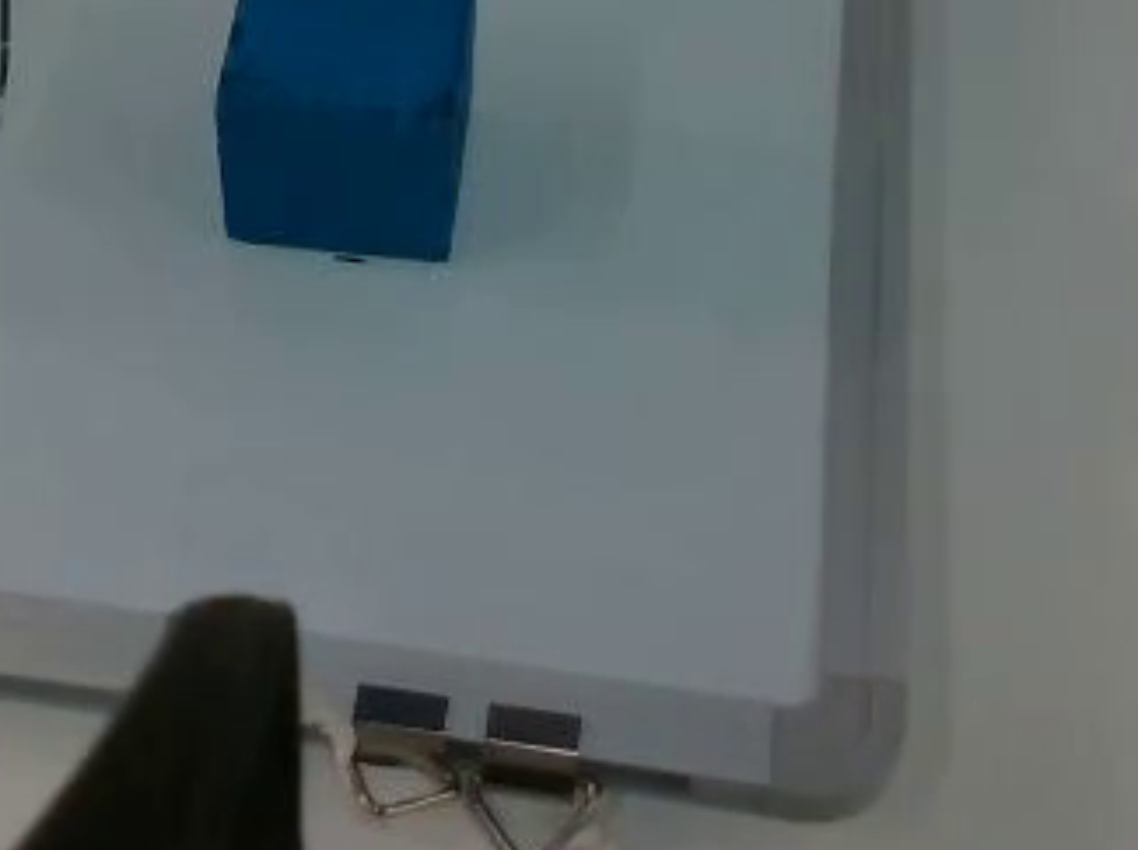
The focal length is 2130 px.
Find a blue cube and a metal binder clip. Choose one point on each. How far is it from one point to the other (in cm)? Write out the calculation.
Blue cube: pixel (344, 92), depth ~ 43.1 cm
Metal binder clip: pixel (400, 722), depth ~ 40.0 cm
Gap in the image plane ~ 12.0 cm
Depth gap = 43.1 - 40.0 = 3.1 cm
Straight-line distance = sqrt(gap in the image plane**2 + depth gap**2) = sqrt(12.0**2 + 3.1**2) = 12.4 cm
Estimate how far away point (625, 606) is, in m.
0.41
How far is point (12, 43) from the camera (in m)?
0.52
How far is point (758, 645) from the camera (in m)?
0.41
